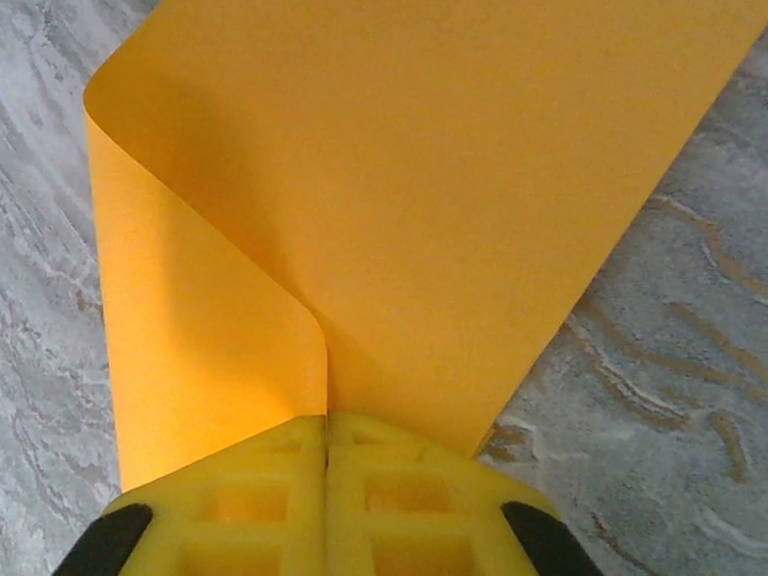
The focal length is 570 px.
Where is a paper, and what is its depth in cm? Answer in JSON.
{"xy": [426, 117], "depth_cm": 9.1}
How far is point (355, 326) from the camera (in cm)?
9.4
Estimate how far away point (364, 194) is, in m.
0.10
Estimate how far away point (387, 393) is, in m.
0.09
